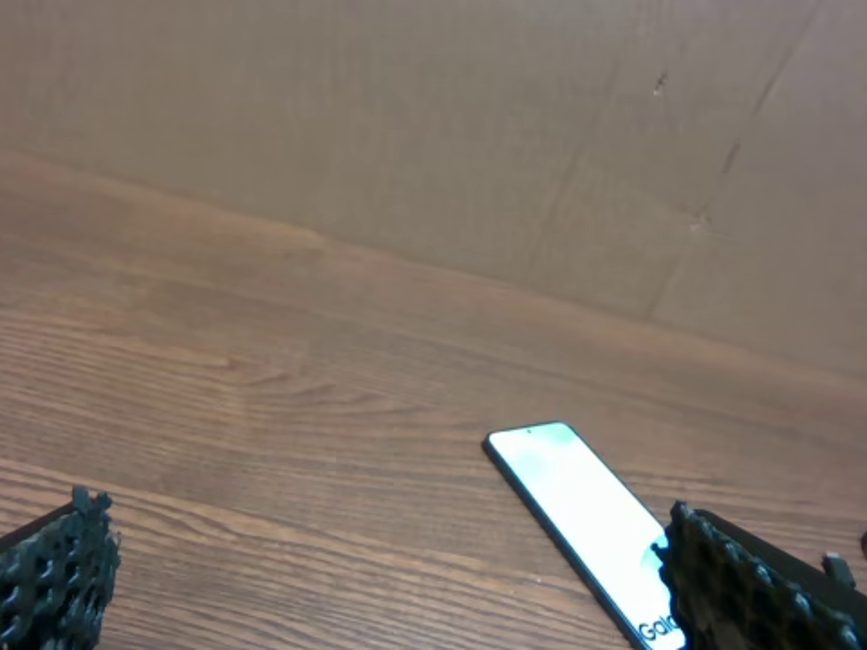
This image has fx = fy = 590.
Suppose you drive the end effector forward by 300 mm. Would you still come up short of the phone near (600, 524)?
no
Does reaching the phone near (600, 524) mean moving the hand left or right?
right
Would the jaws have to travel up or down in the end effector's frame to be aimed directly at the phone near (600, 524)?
down
